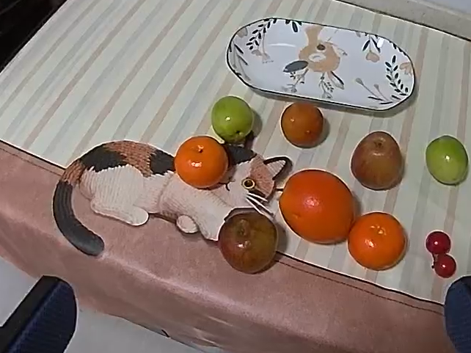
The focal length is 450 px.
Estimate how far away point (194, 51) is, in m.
0.679
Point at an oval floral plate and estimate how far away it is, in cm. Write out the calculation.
Position in the image: (277, 54)
Opposite edges: (228, 46), (414, 80)
Size in pixels = sqrt((414 - 228)^2 + (80 - 46)^2) = 189 px
Physical size ≈ 27.9 cm
Distance from the camera = focal length * physical size / size in pixels = 450 * 27.9 / 189 = 66.4 cm
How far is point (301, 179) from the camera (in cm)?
48.6
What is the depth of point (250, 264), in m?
0.458
